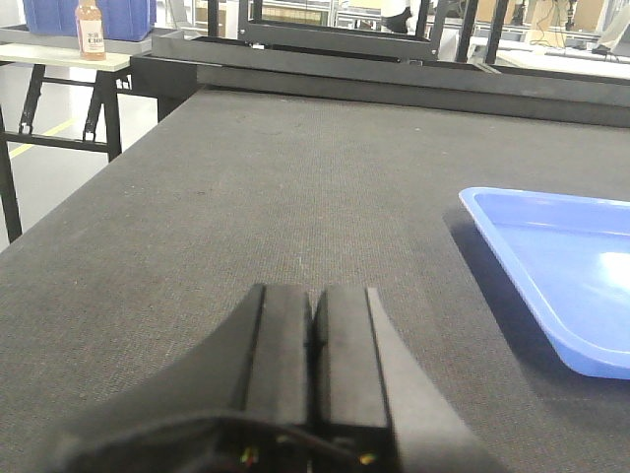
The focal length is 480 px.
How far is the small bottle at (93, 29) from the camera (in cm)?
108.0
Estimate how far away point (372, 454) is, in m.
0.071
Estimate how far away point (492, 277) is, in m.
0.401
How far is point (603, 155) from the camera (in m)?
0.769
